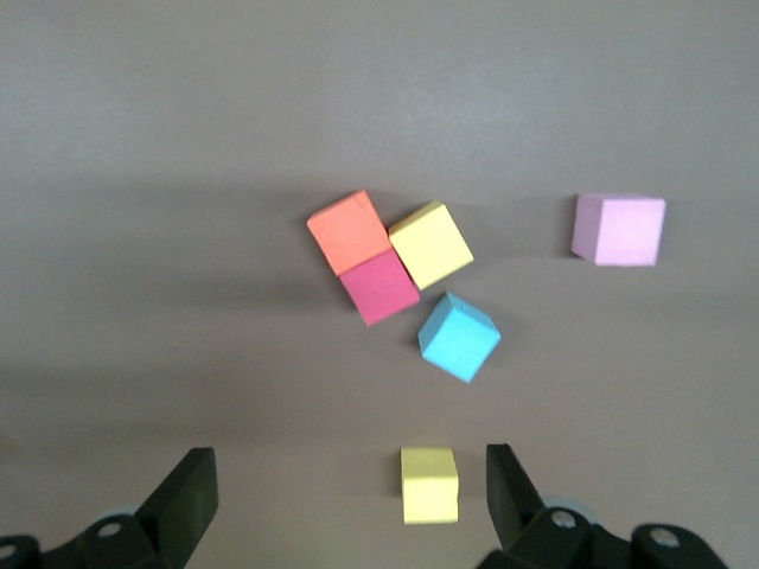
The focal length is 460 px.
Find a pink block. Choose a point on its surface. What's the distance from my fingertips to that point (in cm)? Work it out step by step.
Where the fingertips would meet: pixel (352, 453), depth ~ 16.4 cm
Pink block: pixel (381, 287), depth ~ 45.4 cm
Ahead = object depth - fingertip depth = 45.4 - 16.4 = 29.0 cm
Right of the fingertips ~ 1.0 cm
Down from the fingertips ~ -5.9 cm
Total distance = sqrt(ahead**2 + right**2 + down**2) = sqrt(29.0**2 + 1.0**2 + (-5.9)**2) = 29.6 cm
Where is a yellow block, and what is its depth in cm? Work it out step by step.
Position in the image: (428, 467)
Opposite edges: (402, 485), (458, 485)
Apparent size = 458 - 402 = 56 px
Real size ~ 6.4 cm
Depth = focal length * real size / apparent size = 460 * 6.4 / 56 = 52.6 cm
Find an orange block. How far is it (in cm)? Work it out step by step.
Position in the image: (349, 230)
Opposite edges: (320, 247), (378, 217)
Apparent size = sqrt((378 - 320)**2 + (247 - 217)**2) = 65 px
Real size ~ 6.3 cm
Depth = focal length * real size / apparent size = 460 * 6.3 / 65 = 44.6 cm
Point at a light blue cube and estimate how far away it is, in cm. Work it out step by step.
Position in the image: (459, 334)
Opposite edges: (428, 318), (487, 357)
Apparent size = sqrt((487 - 428)**2 + (357 - 318)**2) = 71 px
Real size ~ 7.6 cm
Depth = focal length * real size / apparent size = 460 * 7.6 / 71 = 49.2 cm
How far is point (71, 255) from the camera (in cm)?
50.4
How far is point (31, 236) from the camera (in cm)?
49.8
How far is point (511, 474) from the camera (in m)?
0.126
